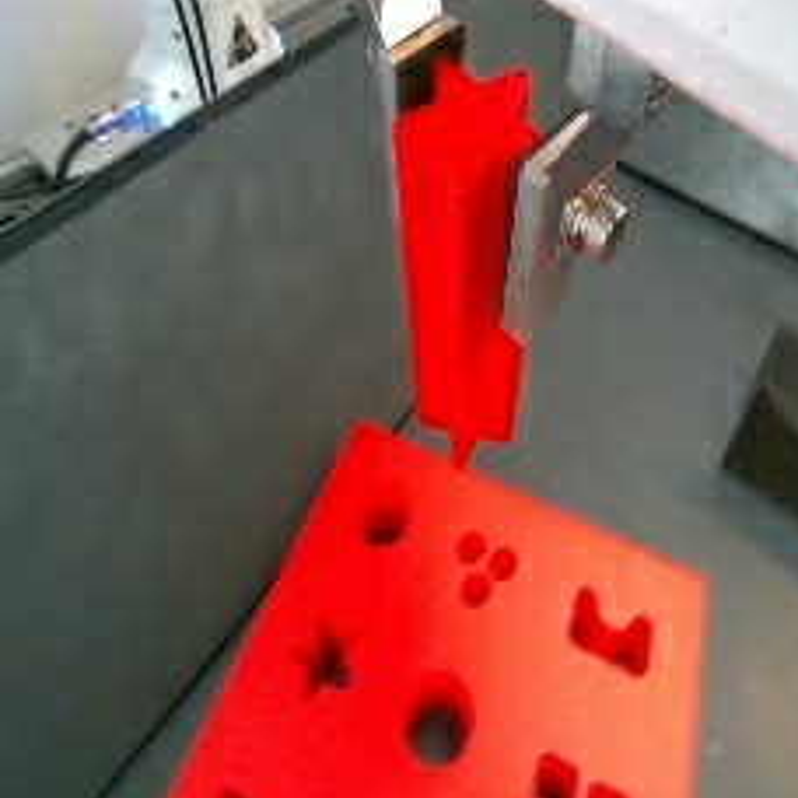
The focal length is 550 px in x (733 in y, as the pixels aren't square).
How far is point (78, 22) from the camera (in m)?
0.711
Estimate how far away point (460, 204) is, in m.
0.120
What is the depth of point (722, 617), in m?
0.355
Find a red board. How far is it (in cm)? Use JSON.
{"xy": [561, 652], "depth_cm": 29.6}
